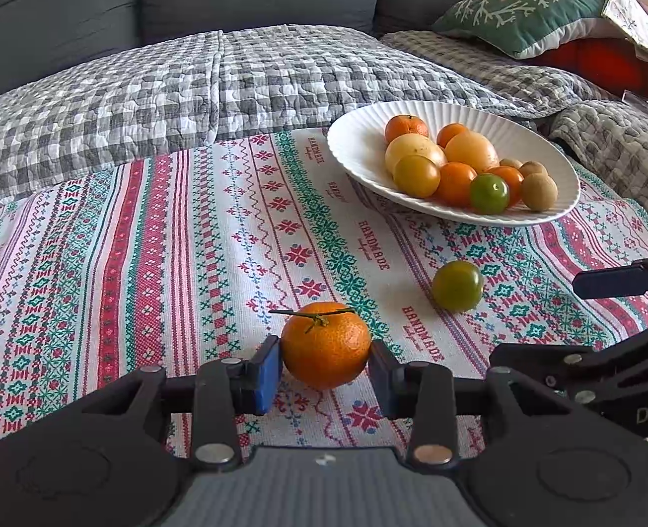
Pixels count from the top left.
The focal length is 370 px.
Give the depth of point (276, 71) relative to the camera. 37.4 centimeters
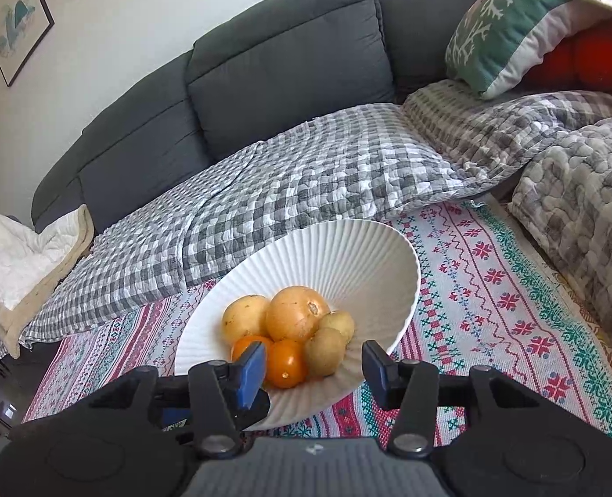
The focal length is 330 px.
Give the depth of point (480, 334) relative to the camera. 18.8 centimeters
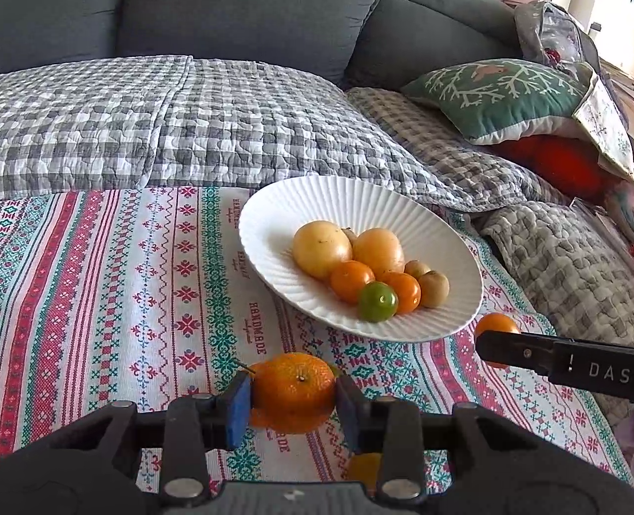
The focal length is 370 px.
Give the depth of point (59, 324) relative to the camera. 20.6 centimeters
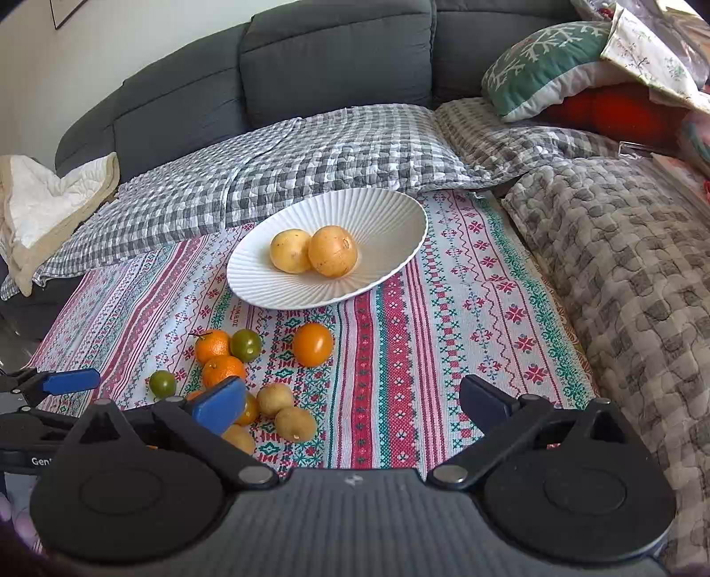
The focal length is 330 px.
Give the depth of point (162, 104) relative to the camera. 86.3 centimeters
